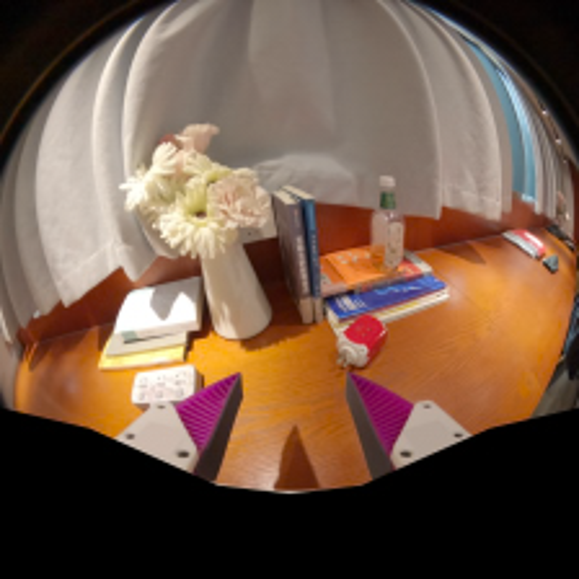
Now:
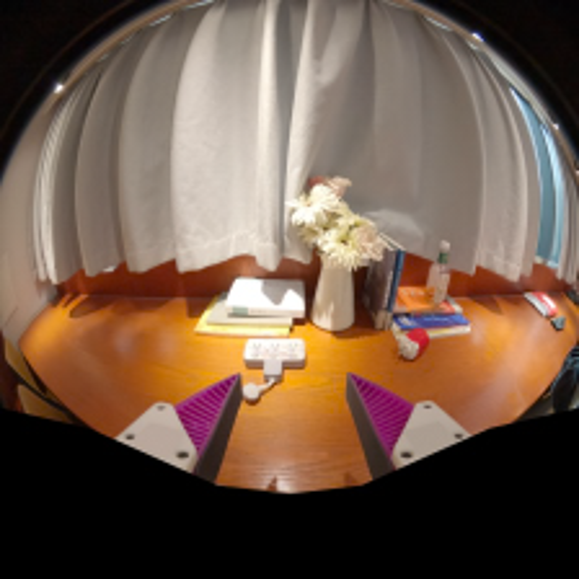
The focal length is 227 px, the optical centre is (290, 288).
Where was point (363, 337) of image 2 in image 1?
[284, 341]
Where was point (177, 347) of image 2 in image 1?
[88, 390]
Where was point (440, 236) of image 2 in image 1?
[379, 172]
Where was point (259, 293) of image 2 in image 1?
[148, 307]
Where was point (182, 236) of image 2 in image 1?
[54, 268]
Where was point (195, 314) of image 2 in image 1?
[102, 345]
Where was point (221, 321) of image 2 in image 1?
[117, 352]
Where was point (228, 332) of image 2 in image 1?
[124, 364]
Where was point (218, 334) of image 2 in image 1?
[117, 369]
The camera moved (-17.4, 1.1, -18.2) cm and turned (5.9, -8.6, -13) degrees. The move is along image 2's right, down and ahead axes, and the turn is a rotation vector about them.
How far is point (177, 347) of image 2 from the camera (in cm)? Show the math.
In image 1: (88, 390)
Lens distortion: too large to triangulate
Depth by eye ≈ 55.6 cm
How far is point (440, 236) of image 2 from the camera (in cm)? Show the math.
In image 1: (379, 172)
Lens distortion: too large to triangulate
Depth by eye ≈ 59.9 cm
